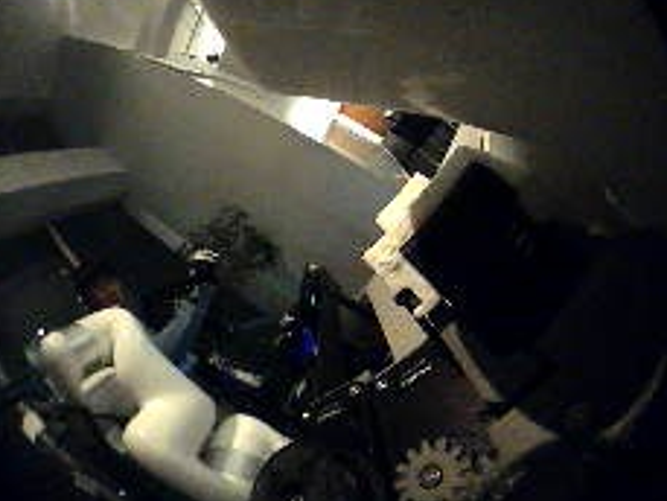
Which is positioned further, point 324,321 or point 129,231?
point 129,231

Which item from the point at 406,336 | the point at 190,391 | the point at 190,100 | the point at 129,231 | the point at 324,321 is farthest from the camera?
the point at 129,231

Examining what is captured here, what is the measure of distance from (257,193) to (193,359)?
1572 millimetres

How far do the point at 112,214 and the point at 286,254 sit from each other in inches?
92.23

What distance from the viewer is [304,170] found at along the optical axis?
5.944 ft

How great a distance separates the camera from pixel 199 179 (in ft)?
6.283

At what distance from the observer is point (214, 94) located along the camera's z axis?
153.6 centimetres

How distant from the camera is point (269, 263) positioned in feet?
7.379

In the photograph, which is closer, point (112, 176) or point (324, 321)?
point (324, 321)

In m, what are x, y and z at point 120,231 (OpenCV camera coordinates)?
(-2.455, -0.113, 1.859)

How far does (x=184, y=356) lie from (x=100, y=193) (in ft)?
8.877

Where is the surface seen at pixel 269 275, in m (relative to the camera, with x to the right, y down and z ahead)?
(-0.675, 0.279, 2.314)

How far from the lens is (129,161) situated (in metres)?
1.870

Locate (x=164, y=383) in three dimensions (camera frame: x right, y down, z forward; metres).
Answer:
(-0.221, 0.197, 0.231)

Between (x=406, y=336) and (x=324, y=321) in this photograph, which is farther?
(x=324, y=321)

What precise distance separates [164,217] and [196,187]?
2.241 feet

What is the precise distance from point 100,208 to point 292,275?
104.77 inches

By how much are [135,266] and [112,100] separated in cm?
223.7

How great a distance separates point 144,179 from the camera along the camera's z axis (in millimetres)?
1961

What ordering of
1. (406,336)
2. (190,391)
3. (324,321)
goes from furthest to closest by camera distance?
(324,321)
(406,336)
(190,391)

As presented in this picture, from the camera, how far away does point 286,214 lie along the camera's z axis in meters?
1.997

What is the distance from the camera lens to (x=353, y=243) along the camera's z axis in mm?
2067

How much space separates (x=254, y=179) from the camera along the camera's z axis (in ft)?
6.154
